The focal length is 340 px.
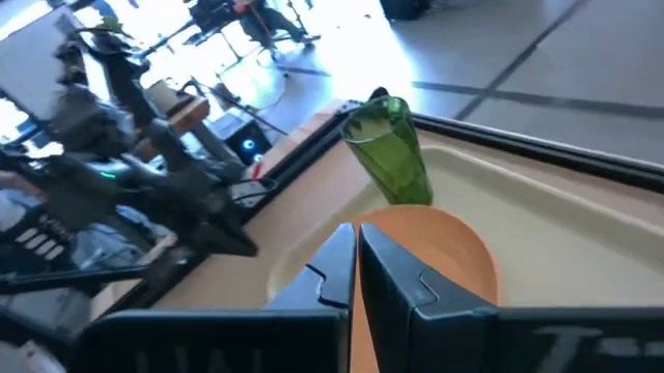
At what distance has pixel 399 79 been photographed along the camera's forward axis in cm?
283.6

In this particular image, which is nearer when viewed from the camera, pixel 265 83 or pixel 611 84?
pixel 611 84

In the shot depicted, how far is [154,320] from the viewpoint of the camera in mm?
35

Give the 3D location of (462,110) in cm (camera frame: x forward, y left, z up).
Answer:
(217.3, -84.2, 49.0)

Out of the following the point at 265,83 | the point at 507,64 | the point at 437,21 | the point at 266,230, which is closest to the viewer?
the point at 266,230

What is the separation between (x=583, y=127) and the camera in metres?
1.640

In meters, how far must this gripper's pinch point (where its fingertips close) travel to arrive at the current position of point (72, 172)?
0.331

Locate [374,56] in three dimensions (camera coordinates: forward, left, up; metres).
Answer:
(3.408, -0.432, 1.310)

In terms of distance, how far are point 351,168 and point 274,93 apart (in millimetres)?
3410

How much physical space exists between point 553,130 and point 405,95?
3.729ft

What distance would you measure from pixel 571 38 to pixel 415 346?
110.06 inches

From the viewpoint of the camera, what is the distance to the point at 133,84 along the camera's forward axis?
57.2 cm

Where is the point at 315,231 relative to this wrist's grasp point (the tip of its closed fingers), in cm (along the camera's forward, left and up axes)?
(45.5, 3.6, -5.6)

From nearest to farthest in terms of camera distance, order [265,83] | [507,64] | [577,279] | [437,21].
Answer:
[577,279] < [507,64] < [437,21] < [265,83]

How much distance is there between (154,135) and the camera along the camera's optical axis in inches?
21.95

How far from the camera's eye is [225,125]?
221.0 centimetres

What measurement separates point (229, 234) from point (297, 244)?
0.160m

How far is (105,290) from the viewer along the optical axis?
2.375ft

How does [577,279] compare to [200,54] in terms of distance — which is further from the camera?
[200,54]

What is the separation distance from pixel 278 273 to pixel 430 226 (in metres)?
0.250

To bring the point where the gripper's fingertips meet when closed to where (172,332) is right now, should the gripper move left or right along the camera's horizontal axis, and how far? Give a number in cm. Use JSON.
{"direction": "left", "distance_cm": 2.7}

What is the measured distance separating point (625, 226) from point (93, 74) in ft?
2.207

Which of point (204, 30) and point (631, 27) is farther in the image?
point (204, 30)

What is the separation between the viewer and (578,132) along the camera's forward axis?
64.38 inches

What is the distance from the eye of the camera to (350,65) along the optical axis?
3.511 meters

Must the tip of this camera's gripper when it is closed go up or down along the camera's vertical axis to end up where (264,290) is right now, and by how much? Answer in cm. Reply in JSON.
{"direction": "down", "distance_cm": 14.3}

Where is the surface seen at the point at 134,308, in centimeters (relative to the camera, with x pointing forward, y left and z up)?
(62.9, 36.8, -22.8)
